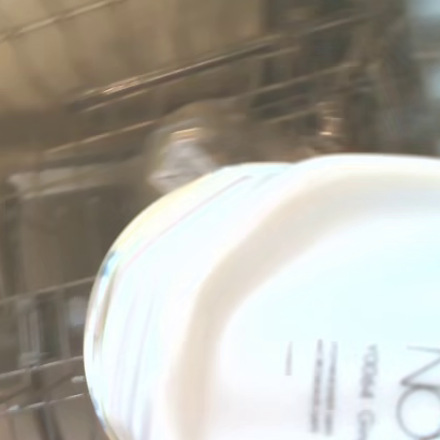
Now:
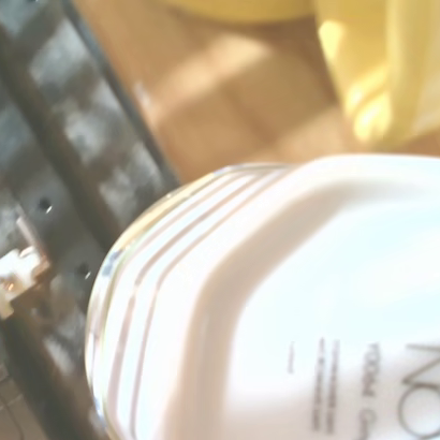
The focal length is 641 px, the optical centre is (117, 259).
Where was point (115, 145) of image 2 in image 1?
out of view
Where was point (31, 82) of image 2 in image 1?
out of view
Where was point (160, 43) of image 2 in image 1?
out of view
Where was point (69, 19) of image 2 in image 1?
out of view
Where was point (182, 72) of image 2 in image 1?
out of view
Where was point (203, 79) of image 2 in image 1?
out of view
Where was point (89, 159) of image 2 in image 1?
out of view
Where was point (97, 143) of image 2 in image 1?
out of view
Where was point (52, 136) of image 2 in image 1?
out of view
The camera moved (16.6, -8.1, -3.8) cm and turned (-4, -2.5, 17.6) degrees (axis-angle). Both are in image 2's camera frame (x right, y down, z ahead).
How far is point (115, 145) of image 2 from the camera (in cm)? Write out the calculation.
Match in image 1: out of view, so can't triangulate
Depth by eye ≈ 26.3 cm
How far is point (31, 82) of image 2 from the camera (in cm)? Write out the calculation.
Match in image 1: out of view, so can't triangulate
Depth by eye ≈ 26.8 cm
